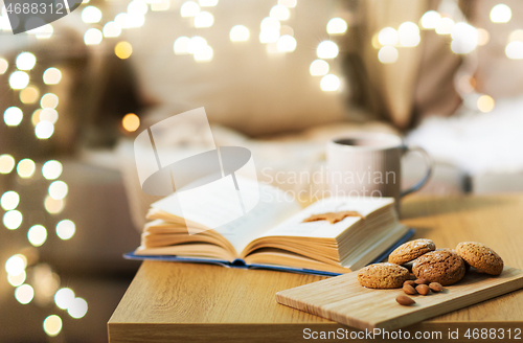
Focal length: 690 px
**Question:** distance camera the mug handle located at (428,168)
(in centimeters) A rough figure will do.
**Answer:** 86cm

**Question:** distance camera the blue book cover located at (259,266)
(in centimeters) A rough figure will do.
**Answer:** 69cm

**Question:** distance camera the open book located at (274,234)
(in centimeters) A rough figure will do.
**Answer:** 69cm

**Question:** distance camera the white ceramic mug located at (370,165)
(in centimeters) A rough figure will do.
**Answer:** 81cm

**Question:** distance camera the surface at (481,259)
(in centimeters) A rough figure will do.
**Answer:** 63cm

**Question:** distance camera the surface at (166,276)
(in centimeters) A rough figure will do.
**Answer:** 69cm

